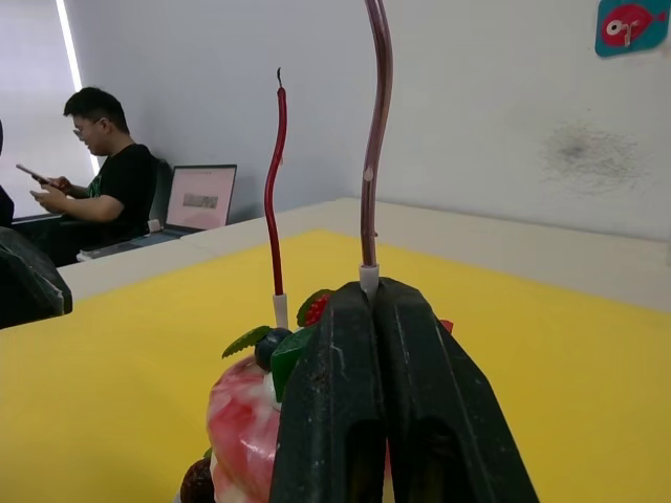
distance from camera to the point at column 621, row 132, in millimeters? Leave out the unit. 530
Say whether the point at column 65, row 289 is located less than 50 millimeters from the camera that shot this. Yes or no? No
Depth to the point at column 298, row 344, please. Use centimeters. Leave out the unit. 11.6
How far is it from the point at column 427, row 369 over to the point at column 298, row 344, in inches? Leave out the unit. 2.3
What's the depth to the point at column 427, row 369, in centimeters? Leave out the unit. 6.4
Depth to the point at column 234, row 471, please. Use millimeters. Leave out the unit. 115
